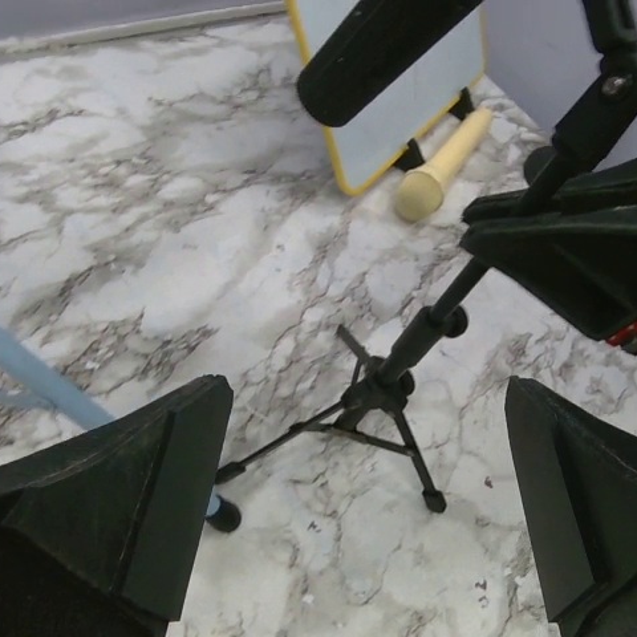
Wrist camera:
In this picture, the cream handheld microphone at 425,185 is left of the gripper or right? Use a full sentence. Relative to the gripper, the cream handheld microphone at 425,185 is on the right.
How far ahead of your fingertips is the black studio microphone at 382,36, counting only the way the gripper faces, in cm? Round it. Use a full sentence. Counting only the direction the gripper points, the black studio microphone at 382,36 is ahead of the jaw tips by 17 centimeters.
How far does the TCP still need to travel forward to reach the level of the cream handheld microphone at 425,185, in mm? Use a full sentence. In the gripper's forward direction, the gap from the tips to the cream handheld microphone at 425,185 measures 359 millimeters.
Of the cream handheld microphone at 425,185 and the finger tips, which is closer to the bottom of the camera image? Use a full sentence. The finger tips are closer to the bottom edge than the cream handheld microphone at 425,185.
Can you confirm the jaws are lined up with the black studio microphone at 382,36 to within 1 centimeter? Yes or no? No
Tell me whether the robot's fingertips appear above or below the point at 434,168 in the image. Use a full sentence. In the image, the robot's fingertips are below the point at 434,168.
